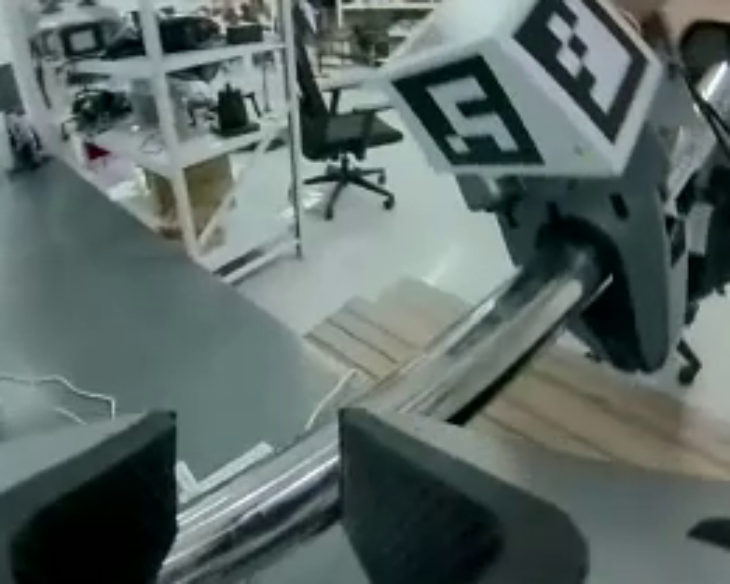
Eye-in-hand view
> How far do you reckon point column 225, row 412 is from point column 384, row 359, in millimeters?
534 mm
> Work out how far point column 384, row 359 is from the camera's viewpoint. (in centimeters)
135.6 cm
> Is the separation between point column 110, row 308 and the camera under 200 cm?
Yes
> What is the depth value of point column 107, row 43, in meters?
1.432 m
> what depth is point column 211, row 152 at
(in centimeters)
145.7 cm
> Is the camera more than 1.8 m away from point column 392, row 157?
Yes
